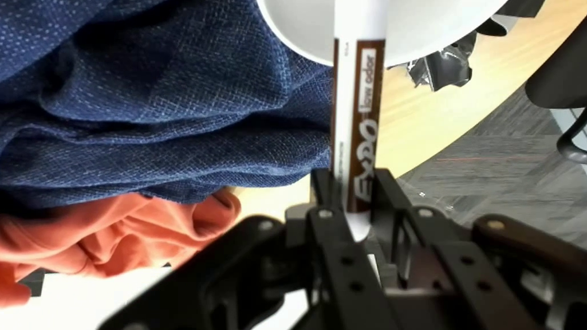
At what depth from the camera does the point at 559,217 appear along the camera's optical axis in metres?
3.30

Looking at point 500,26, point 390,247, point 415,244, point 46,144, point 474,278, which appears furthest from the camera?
point 46,144

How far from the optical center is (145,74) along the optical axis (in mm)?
236

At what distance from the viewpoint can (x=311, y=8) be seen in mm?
211

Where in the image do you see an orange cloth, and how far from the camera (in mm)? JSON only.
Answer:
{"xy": [92, 228], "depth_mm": 357}

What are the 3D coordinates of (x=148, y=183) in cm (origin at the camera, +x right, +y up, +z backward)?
(-11.5, -1.5, -32.8)

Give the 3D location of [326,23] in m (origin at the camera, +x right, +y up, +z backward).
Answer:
(0.017, 0.074, -0.219)

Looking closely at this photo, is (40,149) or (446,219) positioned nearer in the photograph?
(446,219)

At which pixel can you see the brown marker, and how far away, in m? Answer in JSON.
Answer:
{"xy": [355, 97], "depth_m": 0.145}

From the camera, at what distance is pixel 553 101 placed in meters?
0.92

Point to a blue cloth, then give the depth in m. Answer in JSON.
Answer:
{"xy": [133, 81], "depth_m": 0.232}

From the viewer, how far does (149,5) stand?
0.686 feet

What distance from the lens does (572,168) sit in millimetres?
2596

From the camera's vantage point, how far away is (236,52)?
249 millimetres

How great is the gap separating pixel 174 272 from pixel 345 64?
87 millimetres

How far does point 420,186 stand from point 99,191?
2.41 m

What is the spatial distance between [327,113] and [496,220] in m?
0.27

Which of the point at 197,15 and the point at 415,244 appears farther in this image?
the point at 197,15

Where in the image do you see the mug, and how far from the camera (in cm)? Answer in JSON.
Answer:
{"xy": [299, 6], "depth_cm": 20.3}

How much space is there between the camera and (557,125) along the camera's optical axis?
2.13 meters

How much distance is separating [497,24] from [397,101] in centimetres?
16.6
